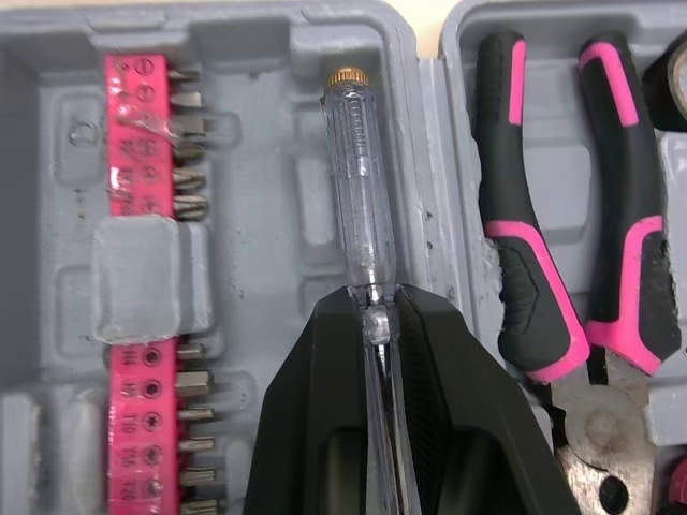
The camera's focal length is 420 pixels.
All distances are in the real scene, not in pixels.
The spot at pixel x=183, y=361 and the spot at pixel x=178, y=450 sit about 0.8in from each other.
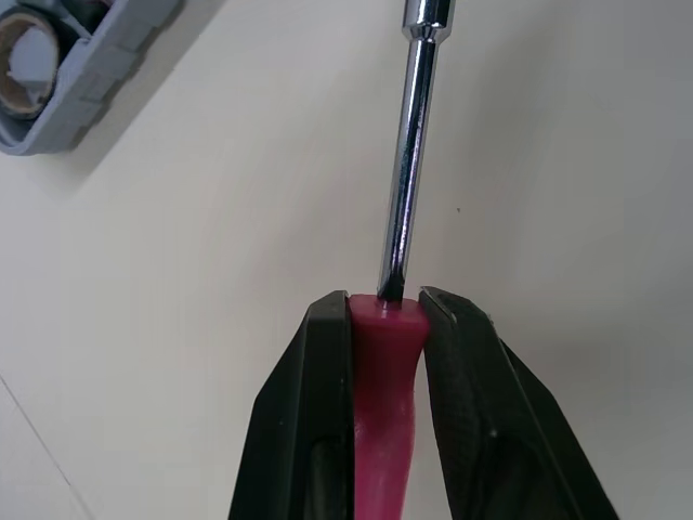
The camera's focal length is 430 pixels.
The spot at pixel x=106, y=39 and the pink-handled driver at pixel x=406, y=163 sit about 5.2in from each other.
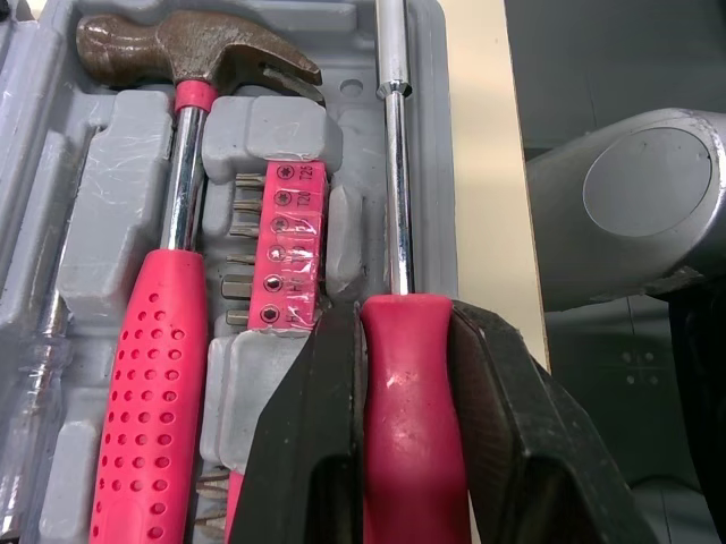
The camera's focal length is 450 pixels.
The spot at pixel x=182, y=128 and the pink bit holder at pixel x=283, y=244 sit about 1.8in from each other.
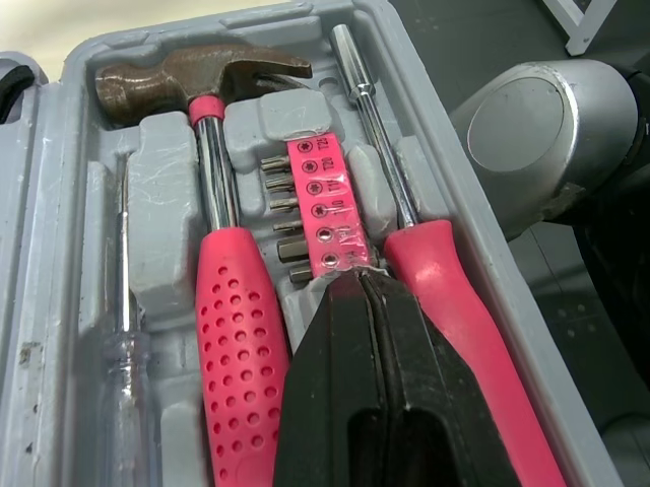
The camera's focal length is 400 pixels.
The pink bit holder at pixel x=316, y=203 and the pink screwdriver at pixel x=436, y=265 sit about 1.4in from each other.
